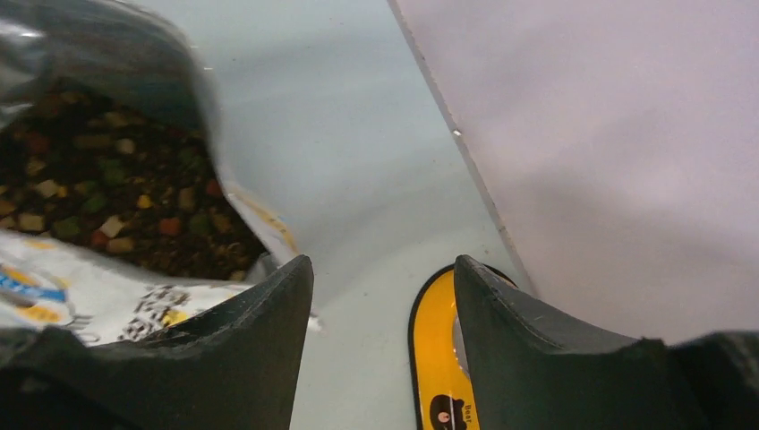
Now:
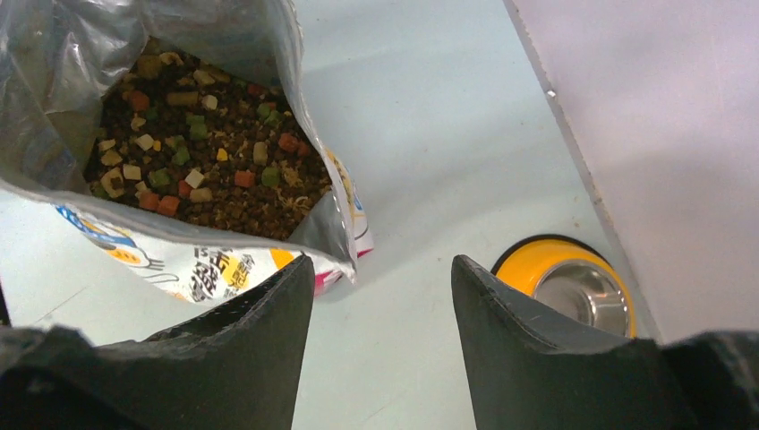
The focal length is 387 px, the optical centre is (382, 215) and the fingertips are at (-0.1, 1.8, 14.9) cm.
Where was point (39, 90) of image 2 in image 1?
out of view
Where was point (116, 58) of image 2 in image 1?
[20, 92]
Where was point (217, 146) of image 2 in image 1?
[137, 192]
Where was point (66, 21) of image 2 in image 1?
out of view
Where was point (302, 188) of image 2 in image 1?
[234, 234]
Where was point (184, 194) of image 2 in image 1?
[100, 245]
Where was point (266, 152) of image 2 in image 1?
[193, 199]
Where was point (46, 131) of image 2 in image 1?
out of view
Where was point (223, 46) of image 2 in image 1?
[142, 90]
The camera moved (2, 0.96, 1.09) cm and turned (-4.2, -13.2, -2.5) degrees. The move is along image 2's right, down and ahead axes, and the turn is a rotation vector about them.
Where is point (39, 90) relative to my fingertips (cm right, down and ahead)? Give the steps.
Match in image 1: out of view, so can't triangulate
Estimated depth ≈ 20.4 cm
Right of the camera ≈ -18.3 cm
Down from the camera ≈ -6.7 cm
From the fingertips = (right, down, depth) - fingertips = (-18.3, -6.7, 20.4) - (-0.1, 1.8, 14.9) = (-18.2, -8.5, 5.5) cm
Would the fingertips close on that exact spot? no
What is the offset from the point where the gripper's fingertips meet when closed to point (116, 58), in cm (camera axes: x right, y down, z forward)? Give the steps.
Match in image 1: (20, 92)
Lens distortion: small
Without the rotation = (20, 92) rotated by (4.2, 13.2, 2.5) degrees = (158, 70)
Parallax in x = 158 - 116 = 42 px
Pixels from centre = 158 - 382 = -224 px
Depth = (focal length · move right - pixels from centre · move ahead) / parallax = (387 · 2 - (-224) · 1.09) / 42 = (774 - (-244.16)) / 42 = 1018.16 / 42 = 24.2 cm
Right of the camera ≈ -16.9 cm
Down from the camera ≈ -10.0 cm
From the fingertips = (right, down, depth) - fingertips = (-16.9, -10.0, 24.2) - (-0.1, 1.8, 14.9) = (-16.8, -11.8, 9.3) cm
Would the fingertips close on that exact spot? no
